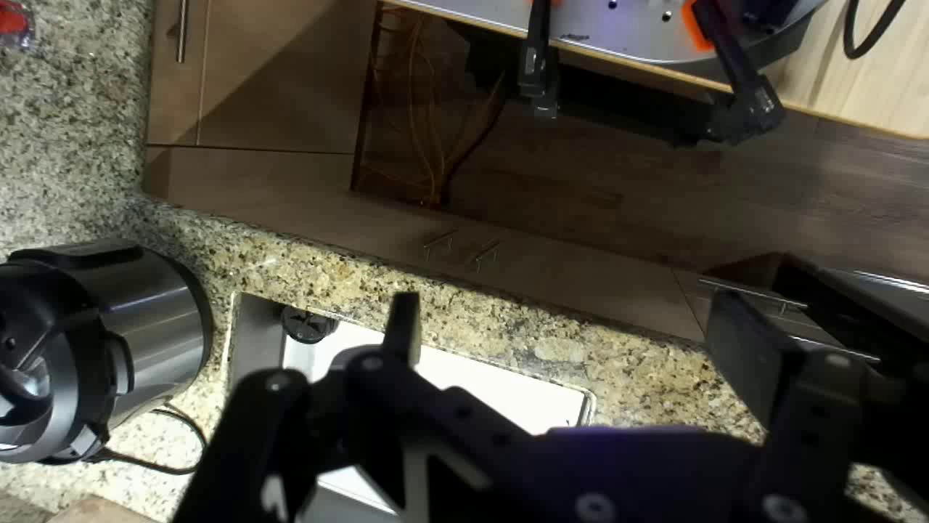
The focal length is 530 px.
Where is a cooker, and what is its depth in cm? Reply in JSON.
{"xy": [109, 352], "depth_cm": 59.2}
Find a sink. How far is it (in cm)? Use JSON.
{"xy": [507, 388], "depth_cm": 77.7}
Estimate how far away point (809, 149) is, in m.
1.239
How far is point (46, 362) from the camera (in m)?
0.552
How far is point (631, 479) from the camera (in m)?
0.086
